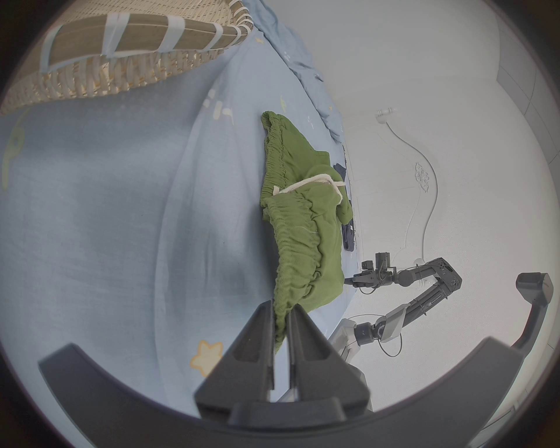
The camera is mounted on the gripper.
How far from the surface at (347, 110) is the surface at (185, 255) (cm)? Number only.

184.6

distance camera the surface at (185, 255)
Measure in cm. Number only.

10.2

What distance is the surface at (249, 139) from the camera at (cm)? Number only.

17.8

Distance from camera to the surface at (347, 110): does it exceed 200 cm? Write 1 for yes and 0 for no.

0

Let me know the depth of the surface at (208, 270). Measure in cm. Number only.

11.7

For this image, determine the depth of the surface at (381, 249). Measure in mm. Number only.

893

